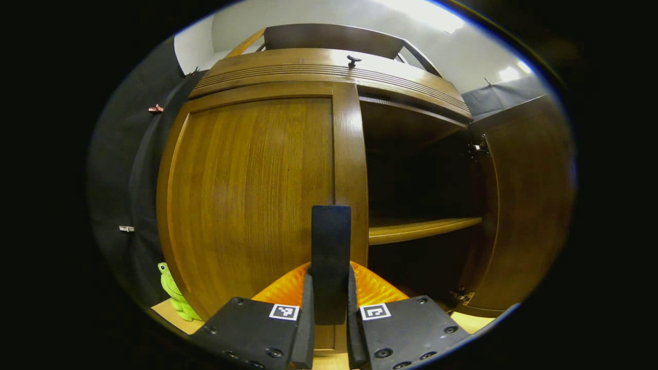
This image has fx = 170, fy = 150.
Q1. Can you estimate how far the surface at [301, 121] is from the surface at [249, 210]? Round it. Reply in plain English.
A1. From the surface at [249, 210] to the surface at [301, 121] it is 12 centimeters.

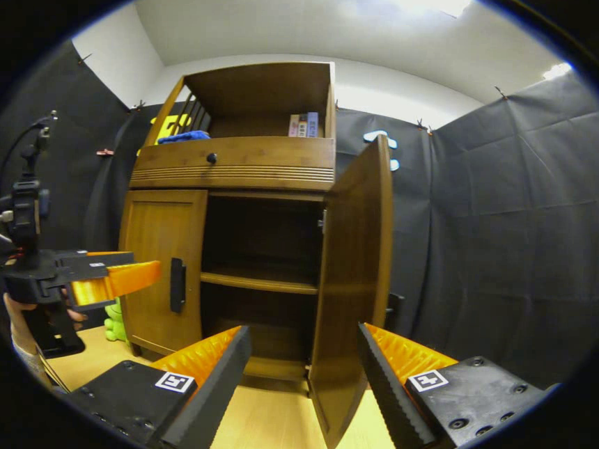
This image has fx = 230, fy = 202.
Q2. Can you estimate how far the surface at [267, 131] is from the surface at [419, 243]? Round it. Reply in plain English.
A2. From the surface at [419, 243] to the surface at [267, 131] it is 96 centimeters.

